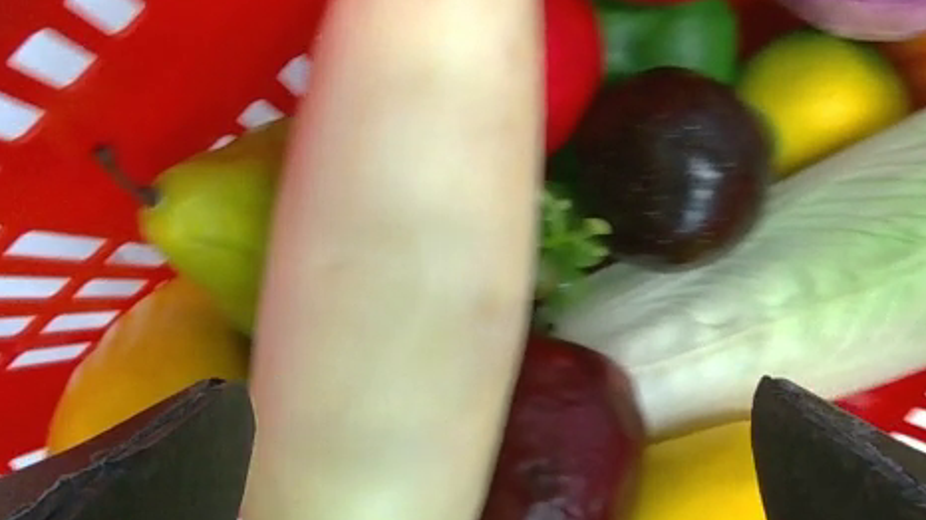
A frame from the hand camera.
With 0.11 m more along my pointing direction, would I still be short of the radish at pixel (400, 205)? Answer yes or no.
no
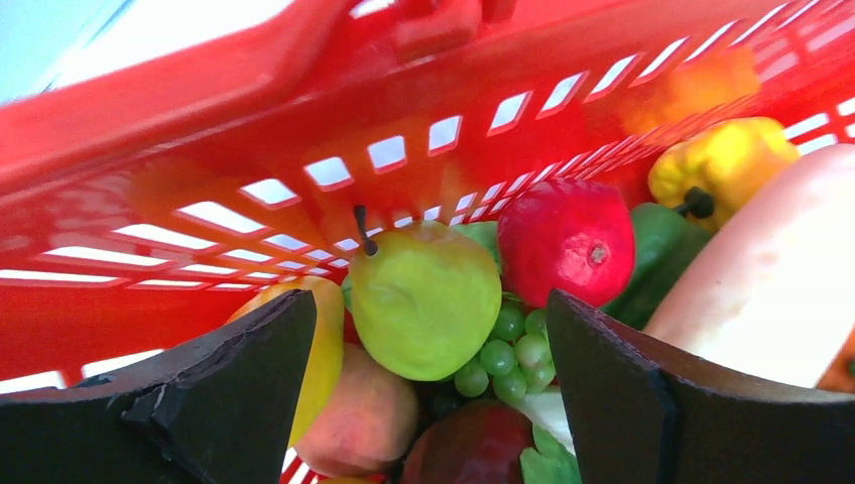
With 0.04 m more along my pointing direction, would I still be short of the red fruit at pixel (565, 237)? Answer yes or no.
yes
